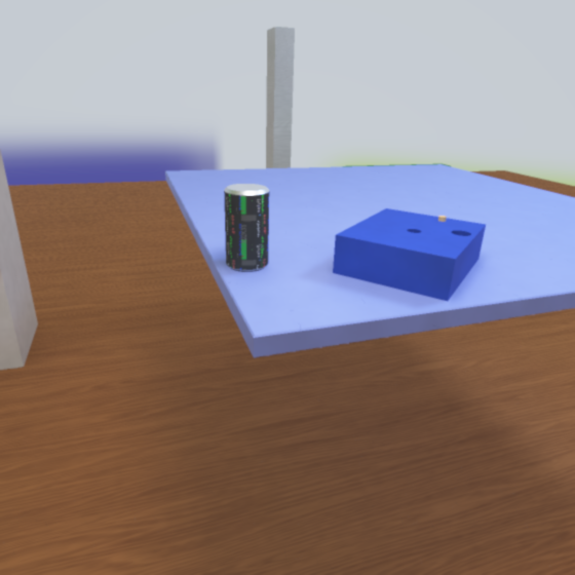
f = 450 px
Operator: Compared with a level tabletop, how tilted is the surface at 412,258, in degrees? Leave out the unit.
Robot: 90
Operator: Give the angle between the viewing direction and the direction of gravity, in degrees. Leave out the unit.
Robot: 66
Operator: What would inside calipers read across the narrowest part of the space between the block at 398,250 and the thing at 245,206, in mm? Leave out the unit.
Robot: 101
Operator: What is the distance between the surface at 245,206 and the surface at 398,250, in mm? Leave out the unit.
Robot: 222
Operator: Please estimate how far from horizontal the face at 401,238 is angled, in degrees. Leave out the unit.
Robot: 0
